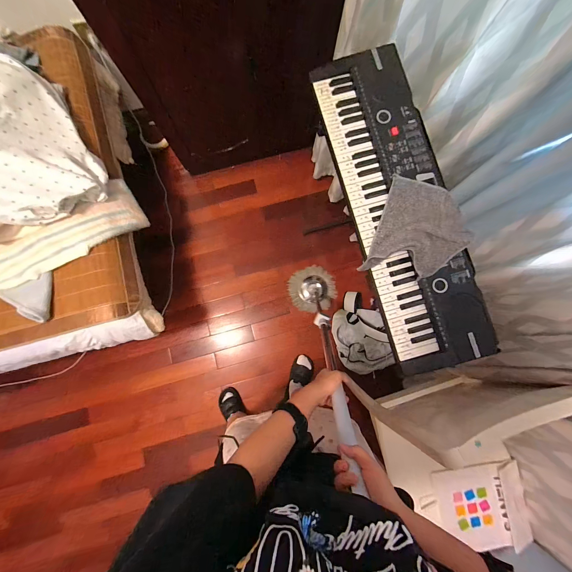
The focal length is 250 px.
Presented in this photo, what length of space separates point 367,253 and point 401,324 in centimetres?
17.4

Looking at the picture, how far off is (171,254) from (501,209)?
4.760ft

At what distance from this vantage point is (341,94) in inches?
23.46

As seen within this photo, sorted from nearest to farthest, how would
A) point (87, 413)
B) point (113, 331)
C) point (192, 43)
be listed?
1. point (113, 331)
2. point (192, 43)
3. point (87, 413)

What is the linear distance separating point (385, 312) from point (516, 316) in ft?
1.578

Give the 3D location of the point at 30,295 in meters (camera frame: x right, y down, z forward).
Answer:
(-0.872, 0.033, 0.844)

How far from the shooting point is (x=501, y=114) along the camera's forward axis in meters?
0.454

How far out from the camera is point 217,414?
131.9 cm

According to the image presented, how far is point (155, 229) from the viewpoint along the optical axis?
1.426m

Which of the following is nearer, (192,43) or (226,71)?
(192,43)

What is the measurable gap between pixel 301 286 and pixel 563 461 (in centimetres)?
110.0

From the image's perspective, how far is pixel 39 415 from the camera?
137.4 centimetres

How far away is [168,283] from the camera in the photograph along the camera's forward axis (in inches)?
55.48

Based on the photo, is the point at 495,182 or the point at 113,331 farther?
the point at 113,331

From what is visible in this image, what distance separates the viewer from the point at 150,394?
139.6 cm

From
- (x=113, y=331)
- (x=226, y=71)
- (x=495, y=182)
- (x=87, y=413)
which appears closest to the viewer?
(x=495, y=182)

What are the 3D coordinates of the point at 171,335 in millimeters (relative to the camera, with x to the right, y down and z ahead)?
(-632, 271, 1368)

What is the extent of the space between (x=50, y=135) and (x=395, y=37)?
44.36 inches

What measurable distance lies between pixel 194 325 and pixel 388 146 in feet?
4.037

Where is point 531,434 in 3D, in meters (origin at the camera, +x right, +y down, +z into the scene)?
(0.740, 0.447, 0.744)

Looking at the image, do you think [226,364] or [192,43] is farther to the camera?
[226,364]

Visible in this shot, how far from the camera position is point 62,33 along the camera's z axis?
1.034 metres

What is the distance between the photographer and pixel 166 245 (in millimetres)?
1419
